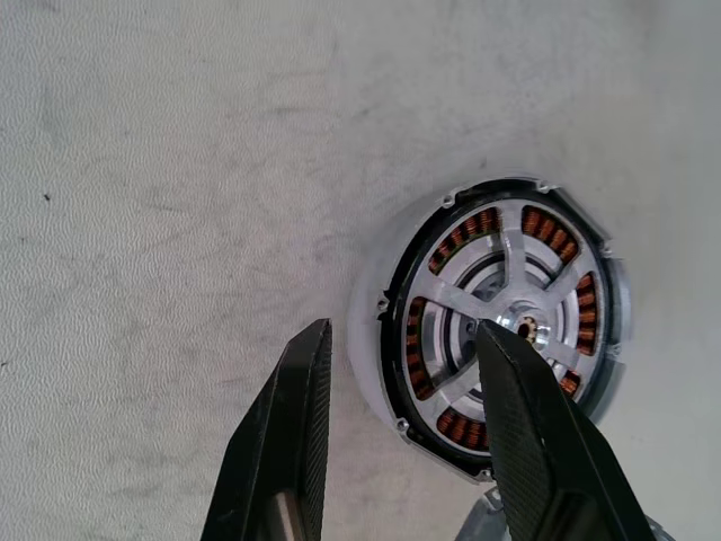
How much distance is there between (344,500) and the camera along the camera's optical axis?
155 millimetres

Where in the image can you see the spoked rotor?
(508, 322)

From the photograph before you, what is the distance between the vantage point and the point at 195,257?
138 millimetres

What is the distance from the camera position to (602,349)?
144 mm

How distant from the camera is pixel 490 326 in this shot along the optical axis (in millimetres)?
95

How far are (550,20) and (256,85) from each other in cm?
12.9

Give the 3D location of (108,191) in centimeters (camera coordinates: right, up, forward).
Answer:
(-7.1, 2.3, 12.8)

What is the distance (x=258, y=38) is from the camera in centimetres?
14.3

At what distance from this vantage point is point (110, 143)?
0.420 feet

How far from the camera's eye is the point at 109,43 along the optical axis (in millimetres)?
128

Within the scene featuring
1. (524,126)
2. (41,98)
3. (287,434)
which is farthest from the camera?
(524,126)

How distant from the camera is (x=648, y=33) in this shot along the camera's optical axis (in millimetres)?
205

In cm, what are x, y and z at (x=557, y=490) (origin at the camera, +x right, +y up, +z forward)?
(2.8, -3.0, 6.0)

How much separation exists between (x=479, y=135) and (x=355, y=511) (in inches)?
5.79

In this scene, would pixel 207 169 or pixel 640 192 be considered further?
pixel 640 192

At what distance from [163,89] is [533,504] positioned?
0.460ft

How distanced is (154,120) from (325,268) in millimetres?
70

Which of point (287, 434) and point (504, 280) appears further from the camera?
point (504, 280)

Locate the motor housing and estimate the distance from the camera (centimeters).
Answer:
[377, 339], 13.7 centimeters
